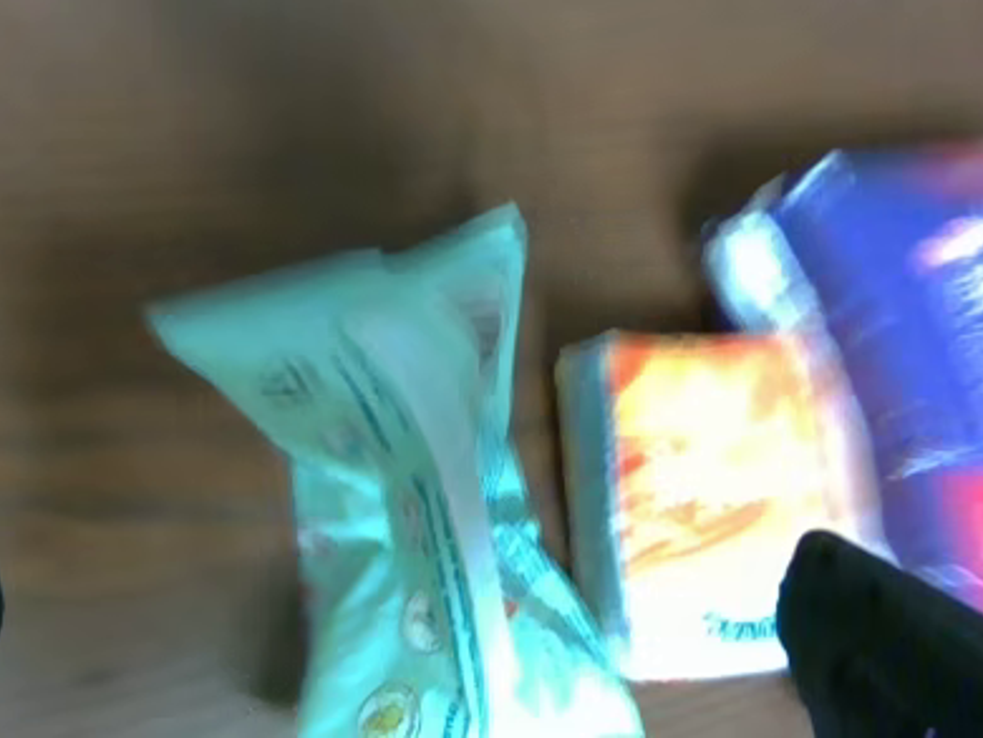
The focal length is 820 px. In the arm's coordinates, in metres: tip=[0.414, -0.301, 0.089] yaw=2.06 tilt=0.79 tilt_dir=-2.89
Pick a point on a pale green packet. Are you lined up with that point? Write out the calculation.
Pale green packet: at (354, 346)
Spot straight below the gripper: (281, 558)
Error right in the image: about 0.006 m
Error up in the image: about 0.039 m
Image right, in the arm's axes = (cos(yaw), sin(yaw)) = (cos(2.06), sin(2.06)) = (-0.470, 0.883)
Image up, in the arm's axes = (-sin(yaw), cos(yaw)) = (-0.883, -0.470)
Move = error right * image right + error up * image up = 0.006 * (-0.470, 0.883) + 0.039 * (-0.883, -0.470) = (-0.037, -0.013) m
New position = tip + move = (0.414, -0.301) + (-0.037, -0.013) = (0.377, -0.314) m
Distance to move = sqrt((-0.037)^2 + (-0.013)^2) = 0.039 m
Lined up (within 0.02 m)? 0.039 >= 0.02, so no
